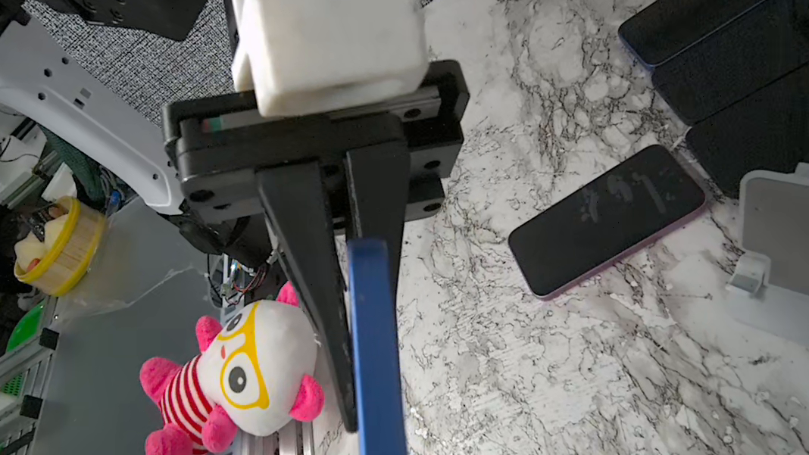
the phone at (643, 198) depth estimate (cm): 41
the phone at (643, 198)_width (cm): 7
